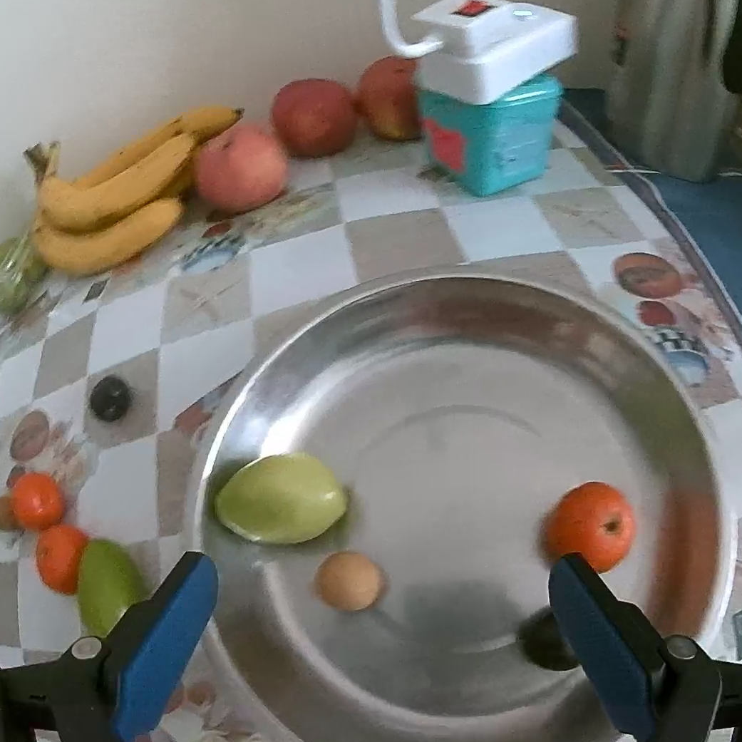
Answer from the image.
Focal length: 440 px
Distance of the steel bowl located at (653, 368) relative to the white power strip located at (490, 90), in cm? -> 17.0 centimetres.
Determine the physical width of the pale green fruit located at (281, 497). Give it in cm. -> 3.8 centimetres.
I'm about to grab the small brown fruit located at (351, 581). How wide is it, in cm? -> 2.7 centimetres.
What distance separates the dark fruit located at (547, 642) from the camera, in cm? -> 14.9 centimetres.
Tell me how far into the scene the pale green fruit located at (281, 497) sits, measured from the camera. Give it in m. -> 0.170 metres.
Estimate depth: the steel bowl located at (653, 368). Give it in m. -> 0.171 metres.
